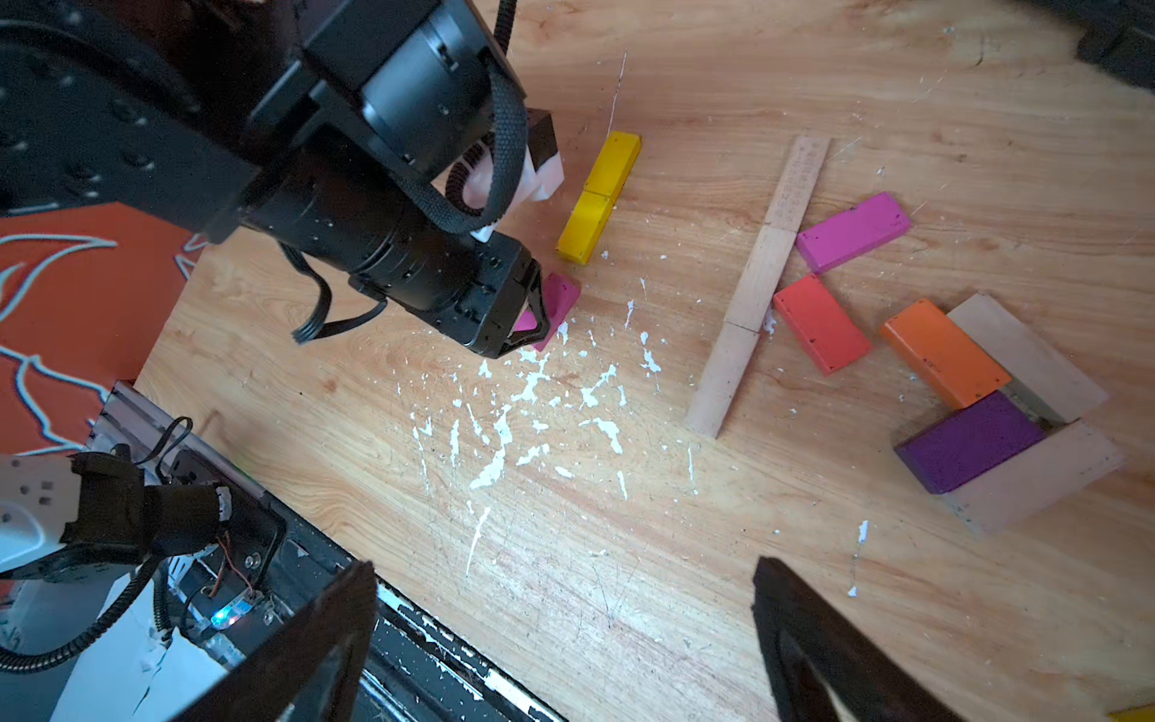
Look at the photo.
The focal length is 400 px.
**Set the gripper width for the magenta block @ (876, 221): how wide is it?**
Roughly 3.1 cm.

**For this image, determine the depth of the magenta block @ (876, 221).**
The camera is 27.6 cm from the magenta block @ (876, 221).

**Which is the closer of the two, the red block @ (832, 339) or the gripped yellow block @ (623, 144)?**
I'd say the red block.

